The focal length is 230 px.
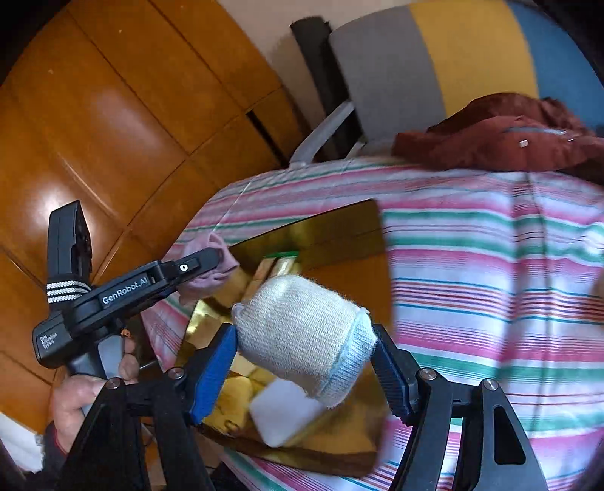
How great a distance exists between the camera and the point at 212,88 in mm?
850

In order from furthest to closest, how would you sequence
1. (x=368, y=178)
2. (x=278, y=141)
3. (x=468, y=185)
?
(x=278, y=141) → (x=368, y=178) → (x=468, y=185)

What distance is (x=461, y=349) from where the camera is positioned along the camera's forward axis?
15.5 cm

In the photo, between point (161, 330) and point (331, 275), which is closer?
point (331, 275)

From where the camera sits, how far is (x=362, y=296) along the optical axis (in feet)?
0.812

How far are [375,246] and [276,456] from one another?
25.8 cm

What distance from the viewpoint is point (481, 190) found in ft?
0.800

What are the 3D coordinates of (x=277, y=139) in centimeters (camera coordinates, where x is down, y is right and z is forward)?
(-57.7, -13.1, 116.4)

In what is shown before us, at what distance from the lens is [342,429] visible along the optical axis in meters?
0.161

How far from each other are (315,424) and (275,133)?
125.6 cm

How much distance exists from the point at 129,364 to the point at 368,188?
0.387 m

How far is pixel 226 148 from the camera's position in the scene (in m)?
0.967

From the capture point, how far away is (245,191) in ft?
2.105

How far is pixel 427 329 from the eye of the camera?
18.5 cm

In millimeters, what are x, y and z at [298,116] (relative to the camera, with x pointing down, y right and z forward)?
(-796, -18, 1272)

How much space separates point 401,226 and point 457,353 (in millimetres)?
173

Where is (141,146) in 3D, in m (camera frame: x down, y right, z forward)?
(-0.396, -0.608, 0.677)

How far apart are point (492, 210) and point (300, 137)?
1.251 metres

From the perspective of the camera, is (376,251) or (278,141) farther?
(278,141)

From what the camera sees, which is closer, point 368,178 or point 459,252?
point 459,252

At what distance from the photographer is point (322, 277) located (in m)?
0.297

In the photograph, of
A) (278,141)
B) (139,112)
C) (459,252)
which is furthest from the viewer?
(278,141)

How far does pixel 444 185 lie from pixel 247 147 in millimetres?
980
